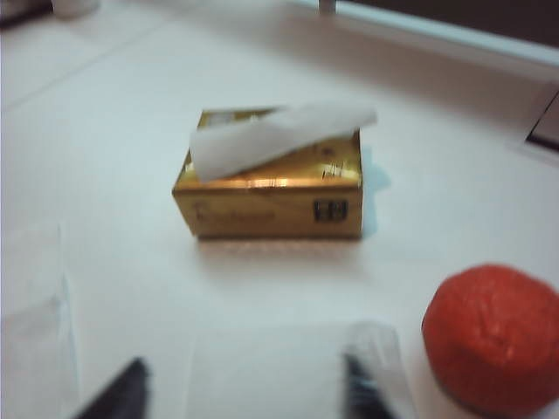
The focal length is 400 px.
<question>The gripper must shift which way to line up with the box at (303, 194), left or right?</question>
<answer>right</answer>
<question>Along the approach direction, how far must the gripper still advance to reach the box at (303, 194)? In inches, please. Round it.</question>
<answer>7 in</answer>
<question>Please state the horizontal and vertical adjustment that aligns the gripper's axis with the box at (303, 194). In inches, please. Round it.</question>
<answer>right: 1 in, then down: 2 in</answer>
